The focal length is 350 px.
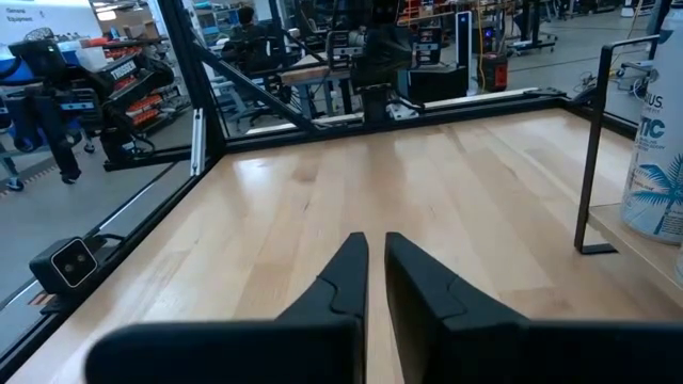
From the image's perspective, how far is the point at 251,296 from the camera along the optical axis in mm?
325

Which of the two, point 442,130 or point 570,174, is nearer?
point 570,174

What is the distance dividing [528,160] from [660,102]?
0.246m

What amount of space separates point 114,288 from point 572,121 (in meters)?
0.686

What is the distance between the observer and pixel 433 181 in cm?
45.9

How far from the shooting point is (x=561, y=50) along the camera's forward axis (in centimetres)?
398.4

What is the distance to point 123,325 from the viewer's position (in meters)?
0.318

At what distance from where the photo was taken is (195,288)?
348 millimetres

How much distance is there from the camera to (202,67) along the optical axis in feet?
2.280

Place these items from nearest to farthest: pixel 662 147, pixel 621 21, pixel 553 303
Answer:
pixel 662 147
pixel 553 303
pixel 621 21

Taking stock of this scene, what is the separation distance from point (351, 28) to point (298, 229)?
0.313 meters

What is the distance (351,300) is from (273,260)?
1.037 ft

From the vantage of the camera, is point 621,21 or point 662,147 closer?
point 662,147

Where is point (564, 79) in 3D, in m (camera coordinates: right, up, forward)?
(2.042, 1.005, 3.127)

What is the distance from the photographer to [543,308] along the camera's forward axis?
25.8cm

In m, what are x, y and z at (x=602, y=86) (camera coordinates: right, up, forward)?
(0.201, 0.079, 0.262)

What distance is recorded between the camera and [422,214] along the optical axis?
39.6cm
